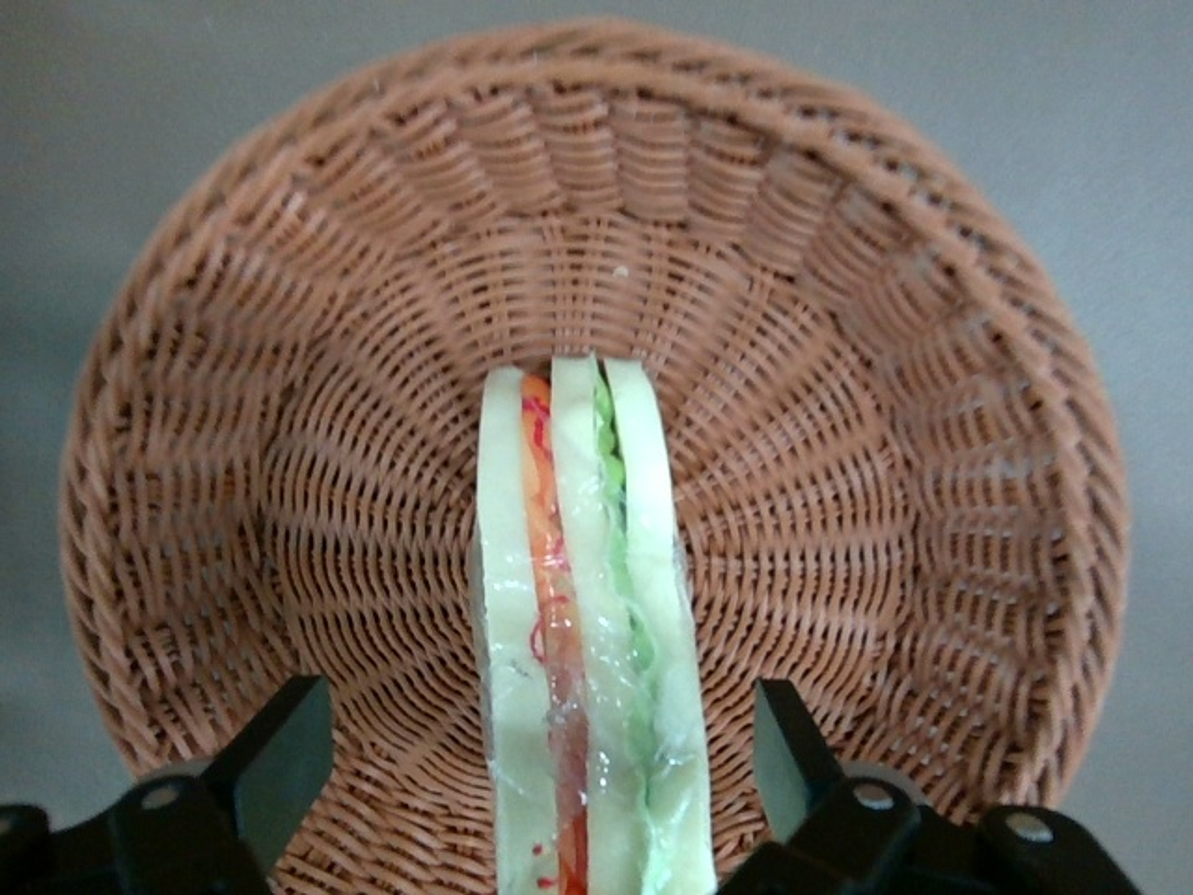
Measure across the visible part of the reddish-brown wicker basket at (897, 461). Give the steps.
Actual span: about 28.0 cm
Edge pixels: (63, 501), (1106, 402)
Span in pixels = sqrt((1106 - 63)^2 + (501 - 402)^2) = 1048 px
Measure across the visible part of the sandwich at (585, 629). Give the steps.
Actual span: about 5.6 cm
Edge pixels: (478, 639), (691, 620)
Span in pixels = sqrt((691 - 478)^2 + (639 - 620)^2) = 214 px
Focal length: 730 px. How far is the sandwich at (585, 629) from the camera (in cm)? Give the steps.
Depth = focal length * actual span / span in pixels = 730 * 5.6 / 214 = 19.1 cm
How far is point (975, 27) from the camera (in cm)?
21.0
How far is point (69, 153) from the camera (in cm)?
23.3
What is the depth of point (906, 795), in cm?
10.5
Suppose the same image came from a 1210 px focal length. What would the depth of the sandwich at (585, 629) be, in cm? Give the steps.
Depth = focal length * actual span / span in pixels = 1210 * 5.6 / 214 = 31.7 cm
